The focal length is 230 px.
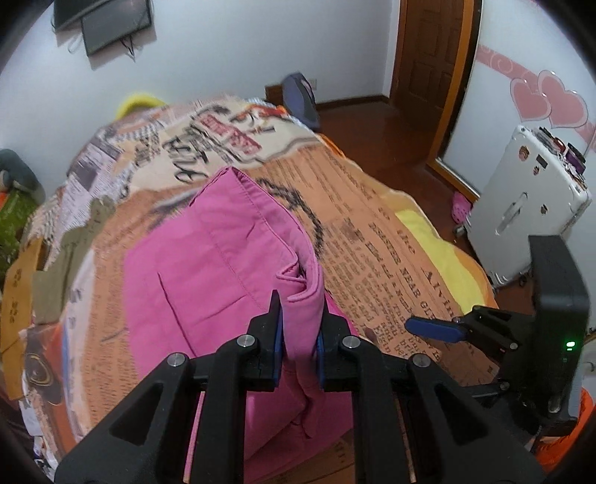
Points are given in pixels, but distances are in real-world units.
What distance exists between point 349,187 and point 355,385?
12.12 inches

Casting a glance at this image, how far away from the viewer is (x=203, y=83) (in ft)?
3.590

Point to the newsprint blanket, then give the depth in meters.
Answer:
(391,261), 0.244 meters

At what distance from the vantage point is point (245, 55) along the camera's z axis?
1.078m

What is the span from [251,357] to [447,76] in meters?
2.064

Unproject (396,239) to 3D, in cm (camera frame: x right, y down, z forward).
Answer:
(12.1, 0.0, 26.6)

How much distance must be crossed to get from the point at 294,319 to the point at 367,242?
200mm

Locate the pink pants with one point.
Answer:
(209,268)

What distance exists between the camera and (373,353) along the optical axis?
0.067 meters

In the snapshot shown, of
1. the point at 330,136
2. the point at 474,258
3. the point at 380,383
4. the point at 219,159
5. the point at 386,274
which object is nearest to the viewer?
the point at 380,383

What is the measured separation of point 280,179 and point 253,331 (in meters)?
0.293

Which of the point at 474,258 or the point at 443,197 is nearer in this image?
the point at 474,258

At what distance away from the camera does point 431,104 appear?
1.448 metres

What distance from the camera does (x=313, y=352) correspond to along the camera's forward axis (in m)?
0.084

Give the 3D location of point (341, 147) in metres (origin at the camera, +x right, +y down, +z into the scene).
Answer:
(0.267, -0.588, 1.365)

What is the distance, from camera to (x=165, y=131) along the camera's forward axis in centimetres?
49.2

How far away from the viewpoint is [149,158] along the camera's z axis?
0.447 meters

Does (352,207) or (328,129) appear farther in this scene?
(328,129)

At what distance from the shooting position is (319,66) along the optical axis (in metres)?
1.386
